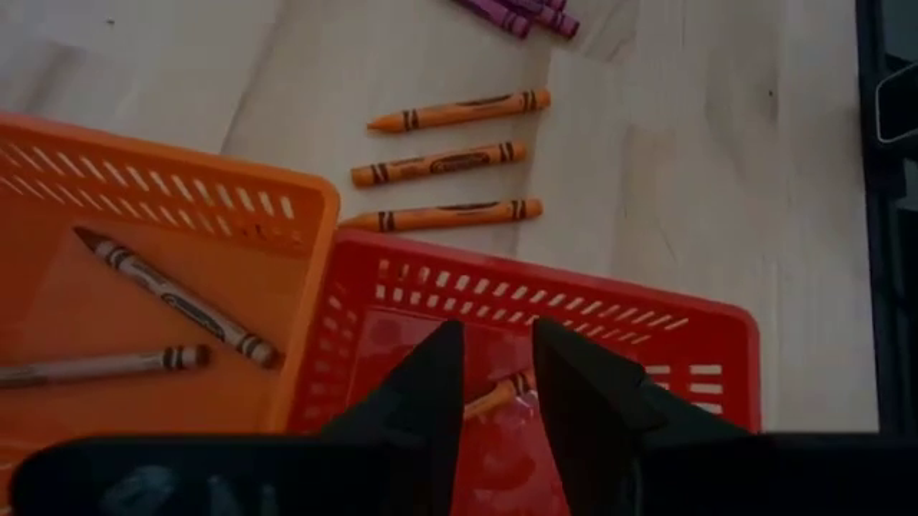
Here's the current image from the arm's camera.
Compared with the jaws, the red basket @ [403, 284] is off to the left.
To line the gripper up with the orange crayon @ [527, 101] in its own frame, it must move 5.2 centimeters up.
To face the orange basket @ [227, 221] head-on, the hand should translate 10.0 centimeters to the left and 1.0 centimeters up.
The grey crayon @ [116, 255] sits 16.4 centimeters from the gripper's fingertips.
